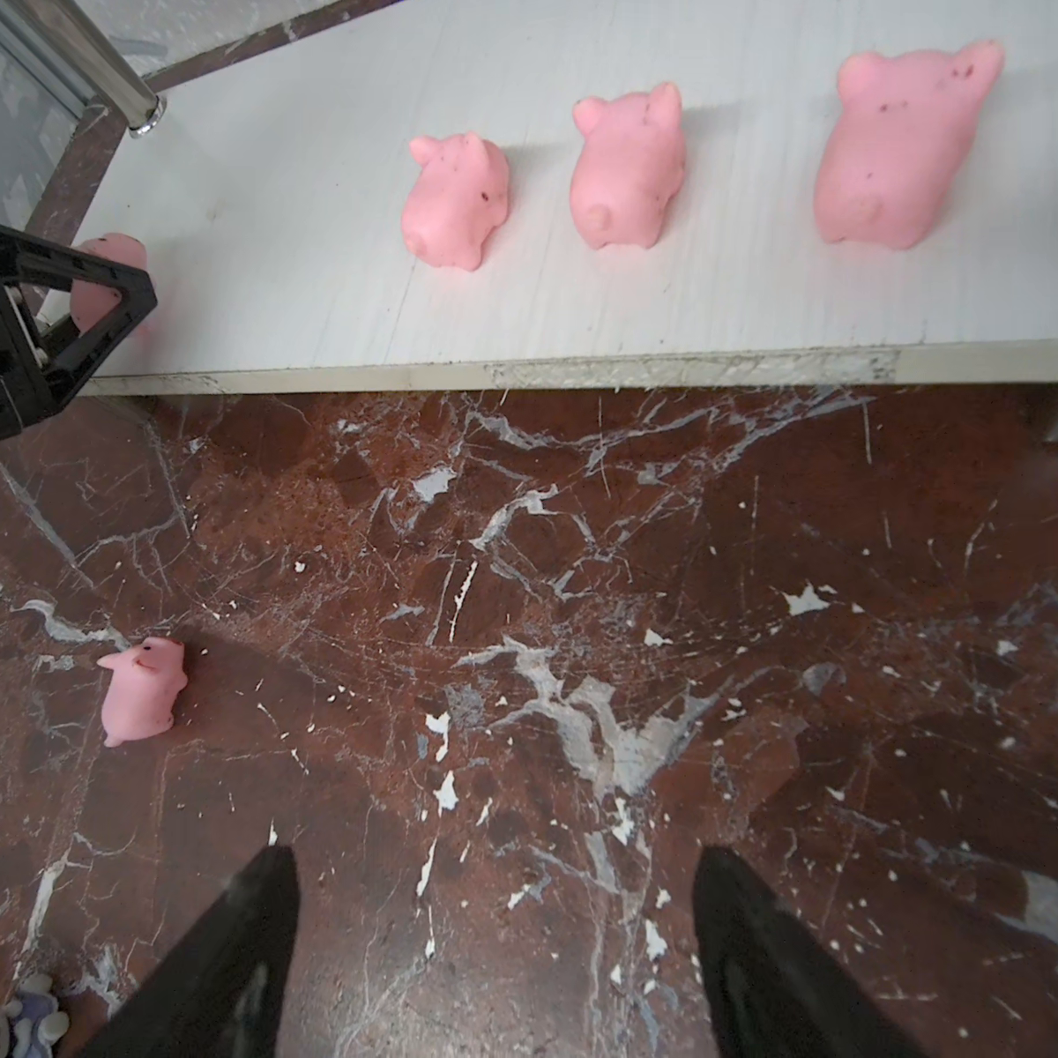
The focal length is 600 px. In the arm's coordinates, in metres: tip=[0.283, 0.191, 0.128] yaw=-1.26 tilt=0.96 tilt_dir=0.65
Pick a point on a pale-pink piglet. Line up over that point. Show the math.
Pale-pink piglet: at (148, 677)
Spot straight below the gripper: (639, 842)
Error right in the image ≈ -0.214 m
Error up in the image ≈ 0.063 m
Image right, in the arm's axes = (cos(yaw), sin(yaw)) = (cos(-1.26), sin(-1.26)) = (0.306, -0.952)
Image up, in the arm's axes = (-sin(yaw), cos(yaw)) = (0.952, 0.306)
Move = error right * image right + error up * image up = -0.214 * (0.306, -0.952) + 0.063 * (0.952, 0.306) = (-0.006, 0.223) m
Target = tip + move = (0.283, 0.191) + (-0.006, 0.223) = (0.277, 0.414) m
Length of the move = sqrt((-0.006)^2 + 0.223^2) = 0.223 m
Lined up to begin with (within 0.02 m)? 0.223 >= 0.02, so no
